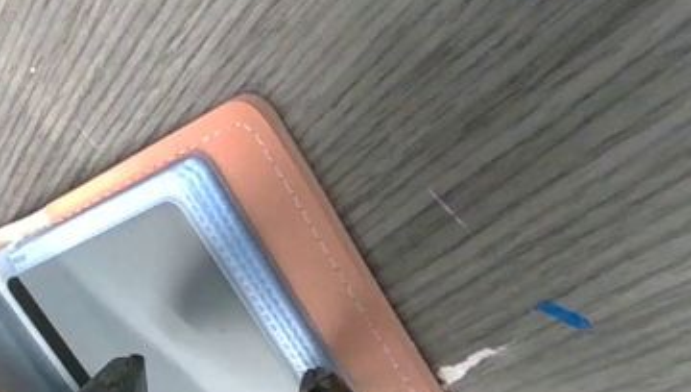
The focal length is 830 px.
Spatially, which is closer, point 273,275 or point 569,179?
point 569,179

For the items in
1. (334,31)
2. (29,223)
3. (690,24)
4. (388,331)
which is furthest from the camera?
(29,223)

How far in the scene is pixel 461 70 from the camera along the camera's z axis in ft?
0.374

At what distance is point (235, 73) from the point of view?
0.131 meters

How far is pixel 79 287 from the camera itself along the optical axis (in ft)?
0.555

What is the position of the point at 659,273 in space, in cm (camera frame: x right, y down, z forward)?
(4.1, 1.1, 11.6)

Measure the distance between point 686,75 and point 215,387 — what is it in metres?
0.105

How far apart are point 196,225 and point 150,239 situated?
0.041 ft

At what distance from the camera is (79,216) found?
159 millimetres

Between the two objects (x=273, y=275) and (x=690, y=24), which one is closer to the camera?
(x=690, y=24)

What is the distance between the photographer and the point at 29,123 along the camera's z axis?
0.527 feet

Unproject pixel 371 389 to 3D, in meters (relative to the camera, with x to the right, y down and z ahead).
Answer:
(0.004, 0.035, 0.148)

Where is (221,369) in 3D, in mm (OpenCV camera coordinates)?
(-25, 35, 162)

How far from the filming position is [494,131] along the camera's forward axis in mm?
116

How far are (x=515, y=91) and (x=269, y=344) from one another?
67mm

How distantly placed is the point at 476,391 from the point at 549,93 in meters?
0.055

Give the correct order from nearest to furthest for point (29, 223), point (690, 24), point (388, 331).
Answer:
point (690, 24)
point (388, 331)
point (29, 223)

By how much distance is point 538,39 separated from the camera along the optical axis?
108 millimetres

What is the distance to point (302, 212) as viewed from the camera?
0.136 meters

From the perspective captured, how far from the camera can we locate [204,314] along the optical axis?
156 millimetres

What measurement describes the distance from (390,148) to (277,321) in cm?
4.2

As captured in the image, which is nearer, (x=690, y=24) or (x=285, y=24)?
(x=690, y=24)

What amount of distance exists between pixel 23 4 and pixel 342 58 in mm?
62
